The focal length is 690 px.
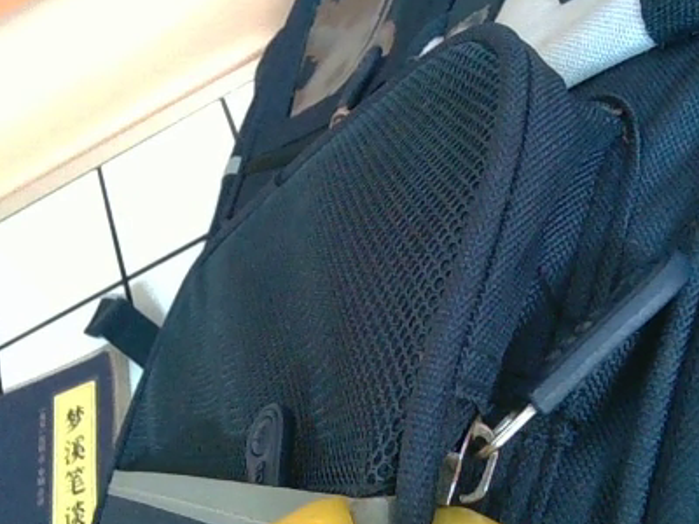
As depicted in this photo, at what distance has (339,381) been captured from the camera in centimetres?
10.7

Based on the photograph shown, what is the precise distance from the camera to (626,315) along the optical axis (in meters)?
0.10

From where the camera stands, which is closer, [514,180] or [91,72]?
[514,180]

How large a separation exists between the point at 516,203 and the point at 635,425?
37mm

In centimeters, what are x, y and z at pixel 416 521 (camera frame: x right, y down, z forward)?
(0.8, 3.0, 7.9)

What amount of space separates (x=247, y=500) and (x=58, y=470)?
31.9 cm

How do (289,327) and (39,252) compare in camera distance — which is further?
(39,252)

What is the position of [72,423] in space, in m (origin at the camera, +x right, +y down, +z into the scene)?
(-0.156, 0.092, 0.393)

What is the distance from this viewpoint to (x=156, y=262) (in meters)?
0.44

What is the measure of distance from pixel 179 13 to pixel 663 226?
0.41m

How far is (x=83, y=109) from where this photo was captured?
487 mm

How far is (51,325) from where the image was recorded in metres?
0.44

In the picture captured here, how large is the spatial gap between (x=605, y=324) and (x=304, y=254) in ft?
0.19

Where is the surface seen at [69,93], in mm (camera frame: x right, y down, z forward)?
(-188, -113, 476)

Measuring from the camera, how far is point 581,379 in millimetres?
95

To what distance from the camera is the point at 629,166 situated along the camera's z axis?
11.5 cm

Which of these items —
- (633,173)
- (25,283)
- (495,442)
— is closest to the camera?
(495,442)

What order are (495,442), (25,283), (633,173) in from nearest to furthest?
(495,442), (633,173), (25,283)

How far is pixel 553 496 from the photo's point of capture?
0.10m

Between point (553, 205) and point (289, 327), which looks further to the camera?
point (289, 327)

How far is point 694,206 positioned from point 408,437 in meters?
0.06

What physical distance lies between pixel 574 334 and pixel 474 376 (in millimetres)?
19

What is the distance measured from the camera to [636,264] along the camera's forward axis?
10.5 centimetres
